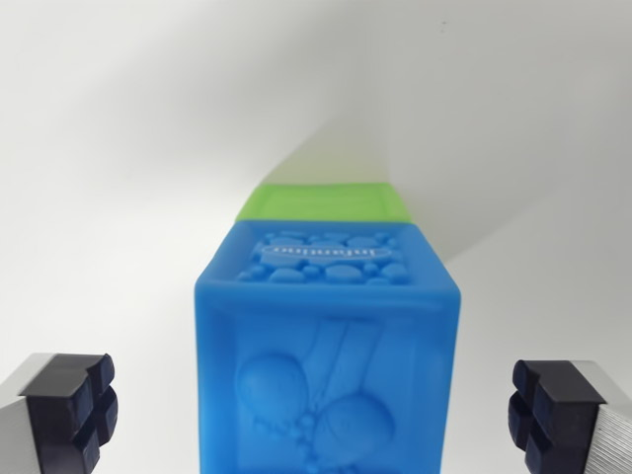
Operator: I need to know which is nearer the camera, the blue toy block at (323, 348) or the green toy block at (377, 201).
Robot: The blue toy block at (323, 348) and the green toy block at (377, 201) differ in depth, and the closer of them is the blue toy block.
